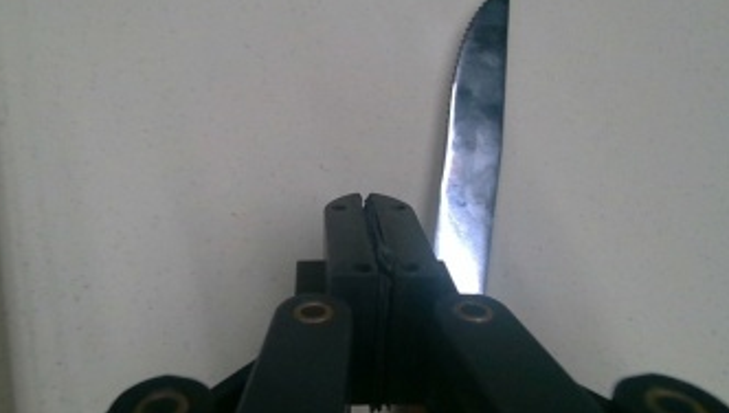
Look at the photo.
(1) Between the point at x=16, y=225 and the point at x=181, y=345, how far is it (centimetres)?
Solution: Roughly 4.7 centimeters.
(2) Between the point at x=295, y=192 and the serrated blade at x=470, y=139, how far is it (centimetres)?
Solution: Roughly 5.0 centimeters.
(3) I need to know which is nearer the camera, the serrated blade at x=470, y=139 or the point at x=16, y=225.
Solution: The point at x=16, y=225.
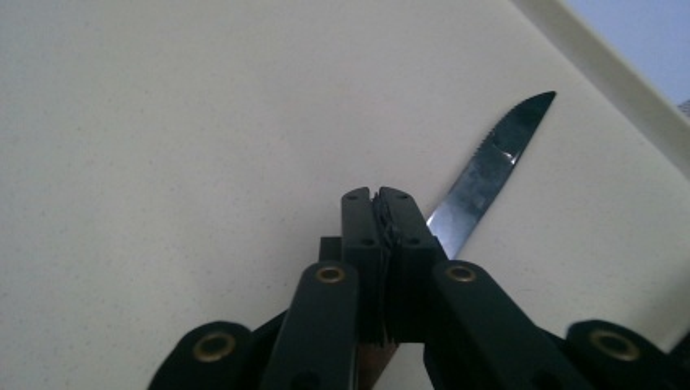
(4) Between the knife at x=490, y=169 and the point at x=230, y=171, how far is it (centimetres)?
Solution: Roughly 9.6 centimeters.
(5) Between the point at x=615, y=56 and the point at x=34, y=304, how far is it (centimetres)?
Solution: Roughly 23.4 centimeters.
(6) I need to know which is nearer the camera, the point at x=615, y=56 or the point at x=38, y=26.
Solution: The point at x=38, y=26.
